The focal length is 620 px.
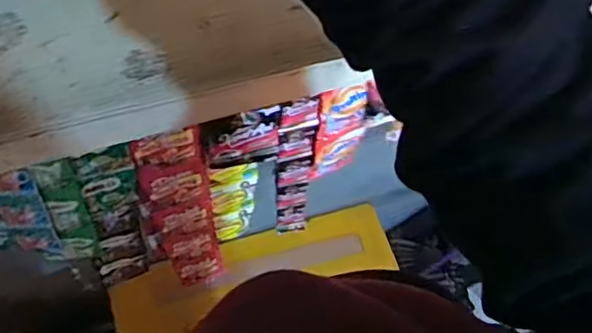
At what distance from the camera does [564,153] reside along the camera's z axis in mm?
213

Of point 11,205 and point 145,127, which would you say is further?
point 11,205

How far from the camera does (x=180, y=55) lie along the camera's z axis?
50.6 centimetres

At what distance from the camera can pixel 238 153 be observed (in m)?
0.778

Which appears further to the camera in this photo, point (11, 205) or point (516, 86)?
point (11, 205)

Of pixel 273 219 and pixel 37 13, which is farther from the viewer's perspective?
pixel 273 219

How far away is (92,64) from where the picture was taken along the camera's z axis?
0.438 meters

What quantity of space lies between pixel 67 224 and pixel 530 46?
70.6cm

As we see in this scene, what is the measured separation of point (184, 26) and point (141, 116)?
0.102 metres

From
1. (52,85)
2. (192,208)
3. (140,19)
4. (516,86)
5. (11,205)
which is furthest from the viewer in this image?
(192,208)

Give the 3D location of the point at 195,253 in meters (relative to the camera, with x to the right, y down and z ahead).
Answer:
(-0.173, 0.151, 1.078)

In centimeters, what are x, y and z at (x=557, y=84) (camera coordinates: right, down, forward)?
(9.2, -2.9, 21.9)

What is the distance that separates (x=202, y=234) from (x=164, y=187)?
213 mm

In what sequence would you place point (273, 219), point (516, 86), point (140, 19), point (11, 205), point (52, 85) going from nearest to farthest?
point (516, 86)
point (52, 85)
point (140, 19)
point (11, 205)
point (273, 219)

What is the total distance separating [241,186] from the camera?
947mm

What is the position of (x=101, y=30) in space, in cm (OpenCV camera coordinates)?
(-14.0, -9.8, 45.1)

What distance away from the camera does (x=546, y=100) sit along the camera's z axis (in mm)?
218

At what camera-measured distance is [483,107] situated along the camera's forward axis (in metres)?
0.224

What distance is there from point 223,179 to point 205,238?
193 mm

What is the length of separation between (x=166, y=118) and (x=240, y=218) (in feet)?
2.042

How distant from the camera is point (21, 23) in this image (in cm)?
45.2

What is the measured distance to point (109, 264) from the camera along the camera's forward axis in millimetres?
1110

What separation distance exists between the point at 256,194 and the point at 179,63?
0.540m
